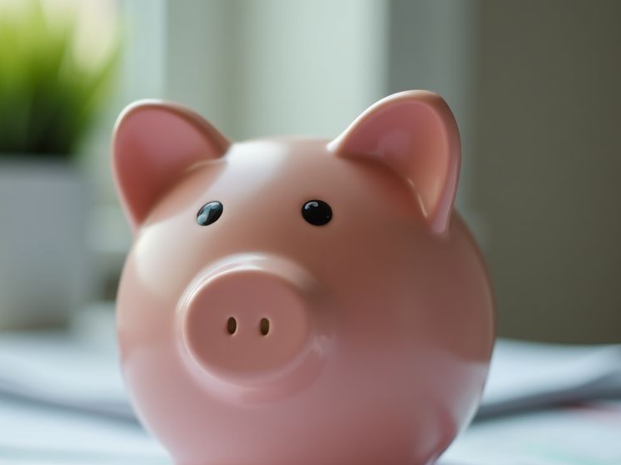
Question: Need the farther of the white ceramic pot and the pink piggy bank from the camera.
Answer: the white ceramic pot

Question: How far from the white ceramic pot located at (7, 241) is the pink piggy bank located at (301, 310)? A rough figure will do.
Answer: about 39 cm

